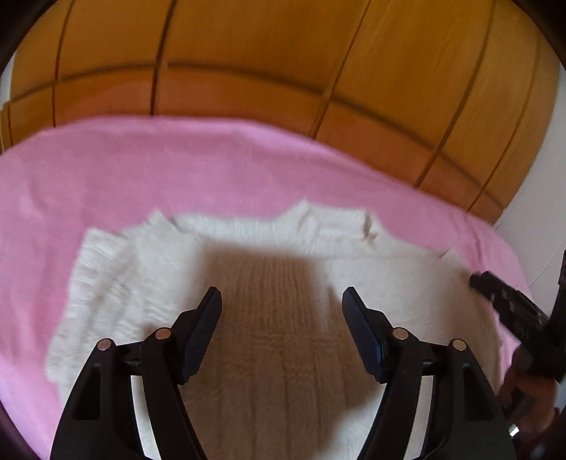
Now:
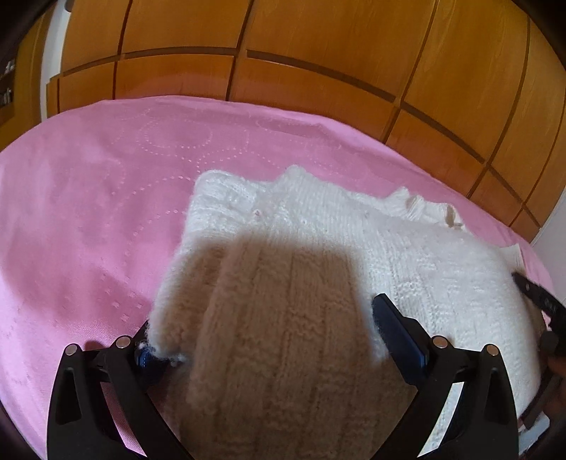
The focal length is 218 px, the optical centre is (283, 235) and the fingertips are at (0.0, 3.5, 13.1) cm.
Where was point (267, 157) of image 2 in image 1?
[161, 189]
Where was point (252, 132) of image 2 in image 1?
[155, 159]
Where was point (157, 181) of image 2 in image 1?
[64, 237]
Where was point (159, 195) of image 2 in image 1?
[65, 251]
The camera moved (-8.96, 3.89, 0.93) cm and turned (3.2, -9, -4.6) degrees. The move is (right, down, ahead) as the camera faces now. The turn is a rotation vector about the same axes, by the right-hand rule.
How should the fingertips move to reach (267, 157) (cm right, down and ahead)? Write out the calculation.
Same point in image 1: (161, 189)
Lens distortion: too large to triangulate
Depth by eye ≈ 24.0 cm
Right of the camera ≈ -1.8 cm
Down from the camera ≈ -8.9 cm
Offset = (right, down, depth) - fingertips = (-1.8, -8.9, 24.0) - (0.0, 3.5, 13.1) = (-1.8, -12.4, 10.9) cm
Would the fingertips close on that exact spot? no
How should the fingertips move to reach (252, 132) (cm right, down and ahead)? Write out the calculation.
Same point in image 1: (155, 159)
Lens distortion: too large to triangulate
Depth by eye ≈ 29.4 cm
Right of the camera ≈ -4.6 cm
Down from the camera ≈ -15.2 cm
Offset = (right, down, depth) - fingertips = (-4.6, -15.2, 29.4) - (0.0, 3.5, 13.1) = (-4.6, -18.7, 16.3) cm
Would the fingertips close on that exact spot? no
